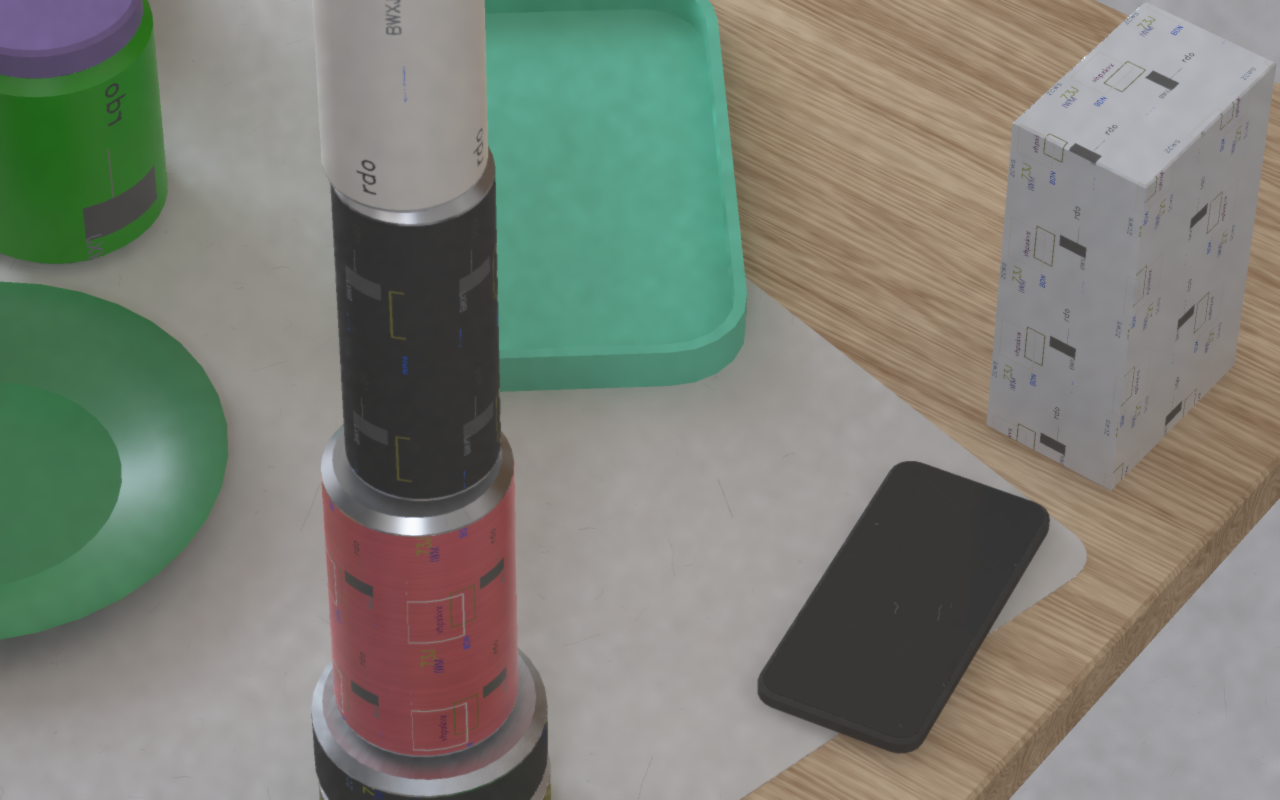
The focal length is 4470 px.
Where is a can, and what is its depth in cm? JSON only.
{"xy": [421, 608], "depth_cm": 152.8}
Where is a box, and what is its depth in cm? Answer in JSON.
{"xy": [1127, 242], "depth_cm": 169.3}
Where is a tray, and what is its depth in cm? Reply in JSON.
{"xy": [612, 194], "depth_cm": 190.2}
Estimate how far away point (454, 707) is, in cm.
156.7
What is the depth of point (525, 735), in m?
1.60
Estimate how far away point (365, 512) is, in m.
1.51
